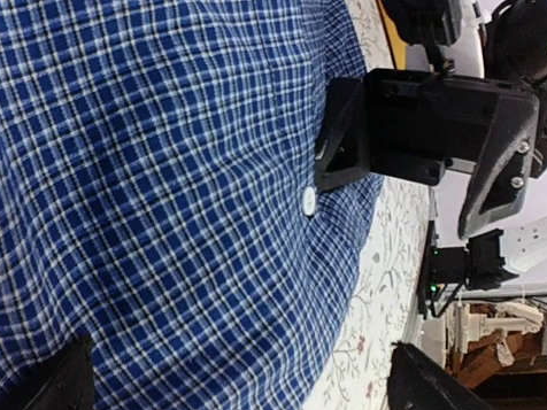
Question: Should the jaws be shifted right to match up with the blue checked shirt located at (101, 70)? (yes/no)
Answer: No

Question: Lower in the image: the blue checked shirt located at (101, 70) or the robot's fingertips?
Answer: The robot's fingertips

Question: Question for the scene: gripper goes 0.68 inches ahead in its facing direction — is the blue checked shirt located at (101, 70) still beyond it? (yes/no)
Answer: Yes

